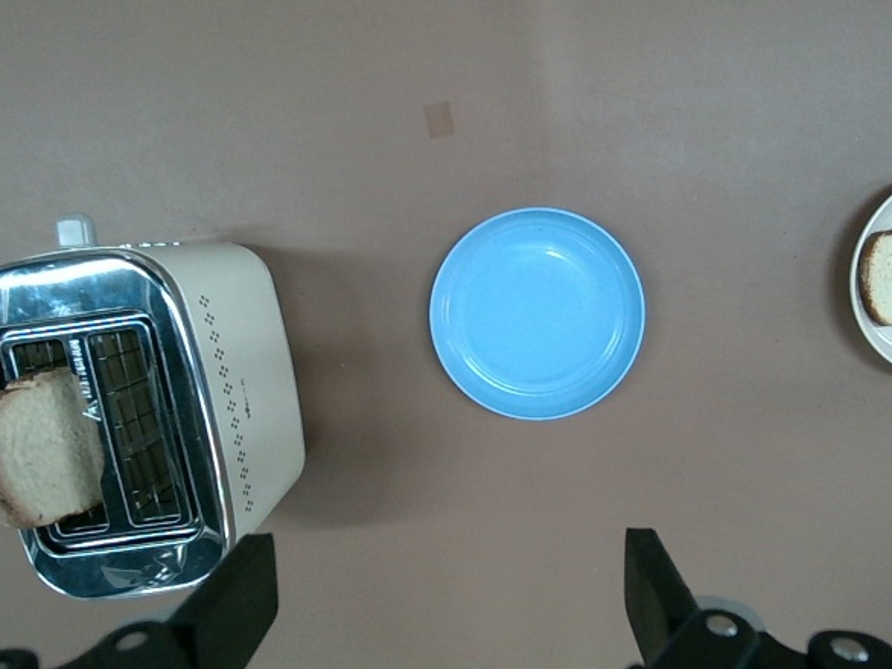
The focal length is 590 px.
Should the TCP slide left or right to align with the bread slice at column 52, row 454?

The bread slice at column 52, row 454? left.

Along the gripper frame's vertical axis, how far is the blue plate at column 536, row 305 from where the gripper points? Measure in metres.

Shift 0.041m up.

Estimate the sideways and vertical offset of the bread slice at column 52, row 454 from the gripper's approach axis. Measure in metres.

Shift 0.284m left and 0.047m down.

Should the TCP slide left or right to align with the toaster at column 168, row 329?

The toaster at column 168, row 329? left.

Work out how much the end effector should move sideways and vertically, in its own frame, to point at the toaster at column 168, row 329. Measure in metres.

It's 0.206m left and 0.036m up.

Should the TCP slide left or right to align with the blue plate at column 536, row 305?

The blue plate at column 536, row 305? right.

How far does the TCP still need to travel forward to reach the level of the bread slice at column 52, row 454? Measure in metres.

0.223m along the approach axis.

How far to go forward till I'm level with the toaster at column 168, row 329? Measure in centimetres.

Roughly 23.0cm.

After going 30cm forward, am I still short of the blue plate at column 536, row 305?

yes

